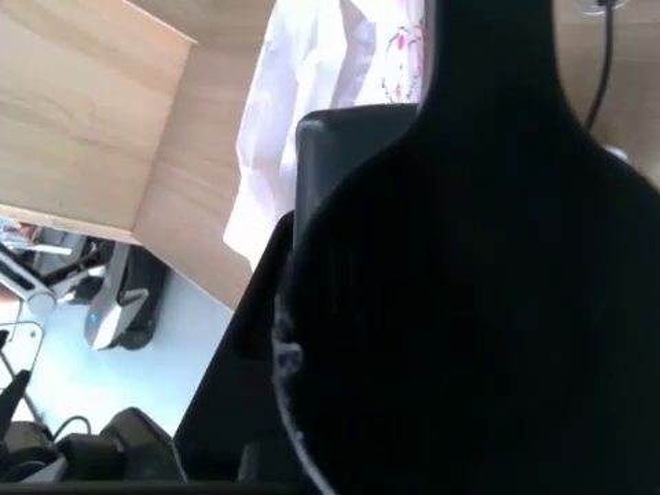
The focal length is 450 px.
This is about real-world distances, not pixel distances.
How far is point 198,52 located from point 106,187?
0.253 meters

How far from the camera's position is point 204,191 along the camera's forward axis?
60.6 cm

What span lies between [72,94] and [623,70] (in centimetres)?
65.4

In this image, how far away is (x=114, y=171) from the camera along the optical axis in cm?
69.8

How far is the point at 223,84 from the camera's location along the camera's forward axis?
0.633m

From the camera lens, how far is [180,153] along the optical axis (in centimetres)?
66.4

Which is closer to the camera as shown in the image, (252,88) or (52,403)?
(252,88)

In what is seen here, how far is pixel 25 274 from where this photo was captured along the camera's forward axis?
165.9 centimetres

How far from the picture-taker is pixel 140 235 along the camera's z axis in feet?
2.298

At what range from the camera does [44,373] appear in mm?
2465

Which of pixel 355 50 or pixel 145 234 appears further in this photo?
pixel 145 234

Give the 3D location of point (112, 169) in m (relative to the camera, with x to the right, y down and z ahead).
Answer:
(-0.335, -0.120, 0.694)

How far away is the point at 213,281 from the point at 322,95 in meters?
0.255

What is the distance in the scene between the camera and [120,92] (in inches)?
26.14

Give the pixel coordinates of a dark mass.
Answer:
[479, 289]

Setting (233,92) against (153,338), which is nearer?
(233,92)

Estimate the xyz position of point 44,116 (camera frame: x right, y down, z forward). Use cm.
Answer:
(-38.7, -17.9, 61.2)

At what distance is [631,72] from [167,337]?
1834 mm
